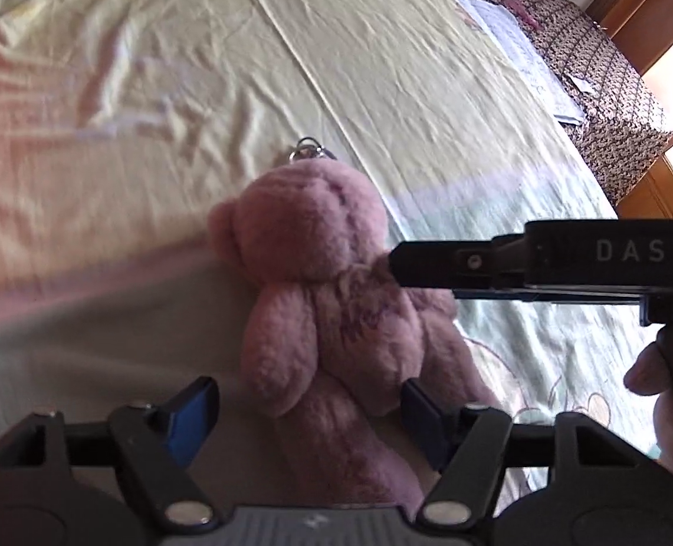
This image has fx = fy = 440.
Question: Where in the image do you see a pink teddy bear, and how far from the camera (in inches)?
Answer: (312, 264), 6.0 inches

